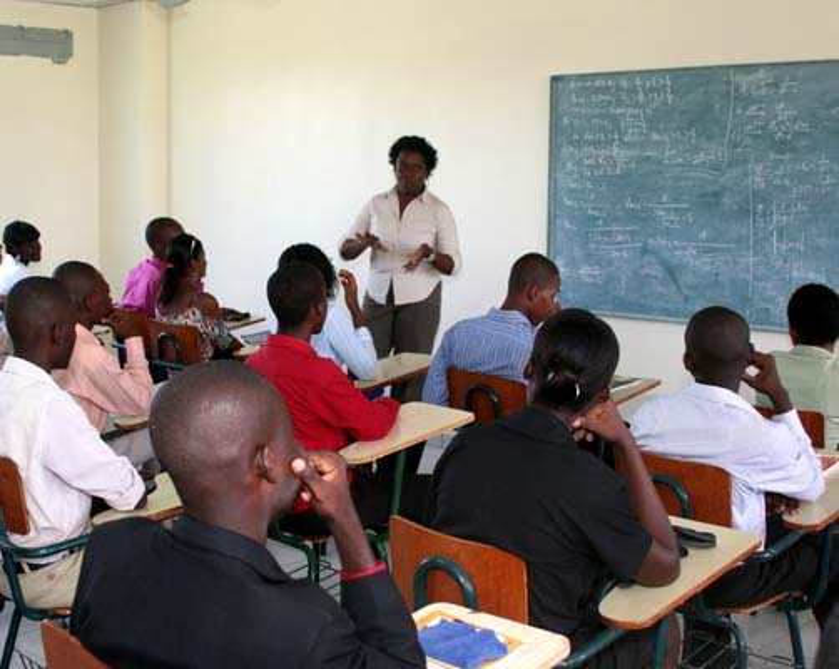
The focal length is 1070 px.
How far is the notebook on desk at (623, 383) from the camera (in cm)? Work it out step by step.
Edge pixels: (610, 385), (640, 378)
Actual size ≈ 12.4 cm
Apparent size = √((640 − 610)² + (385 − 378)²) = 31 px
Distance = focal length × actual size / apparent size = 1070 × 12.4 / 31 = 428.0 cm
